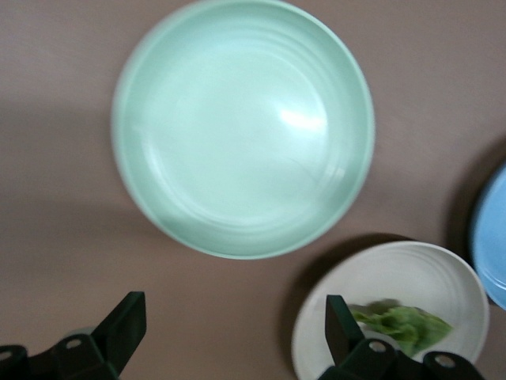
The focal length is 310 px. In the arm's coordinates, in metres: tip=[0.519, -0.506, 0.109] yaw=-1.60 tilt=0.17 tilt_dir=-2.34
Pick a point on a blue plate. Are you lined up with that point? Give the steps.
Blue plate: at (489, 221)
Where the gripper would land: (228, 244)
Error right in the picture ≈ 0.250 m
Error up in the picture ≈ 0.004 m
Picture right, in the arm's axes = (cos(yaw), sin(yaw)) = (cos(-1.60), sin(-1.60)) = (-0.029, -1.000)
Picture up, in the arm's axes = (-sin(yaw), cos(yaw)) = (1.000, -0.029)
Move = error right × picture right + error up × picture up = 0.250 × (-0.029, -1.000) + 0.004 × (1.000, -0.029) = (-0.003, -0.250) m
New position = tip + move = (0.519, -0.506) + (-0.003, -0.250) = (0.516, -0.756) m
Length of the move = √((-0.003)² + (-0.250)²) = 0.250 m
Lined up (within 0.02 m)? 0.250 ≥ 0.02, so no
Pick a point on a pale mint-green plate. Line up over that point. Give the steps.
Pale mint-green plate: at (243, 115)
Where the gripper would land: (228, 244)
Error right in the picture ≈ 0.016 m
Error up in the picture ≈ 0.106 m
Picture right, in the arm's axes = (cos(yaw), sin(yaw)) = (cos(-1.60), sin(-1.60)) = (-0.029, -1.000)
Picture up, in the arm's axes = (-sin(yaw), cos(yaw)) = (1.000, -0.029)
Move = error right × picture right + error up × picture up = 0.016 × (-0.029, -1.000) + 0.106 × (1.000, -0.029) = (0.106, -0.019) m
New position = tip + move = (0.519, -0.506) + (0.106, -0.019) = (0.625, -0.525) m
Length of the move = √(0.106² + (-0.019)²) = 0.108 m
Lined up before moving (within 0.02 m)? 0.108 ≥ 0.02, so no
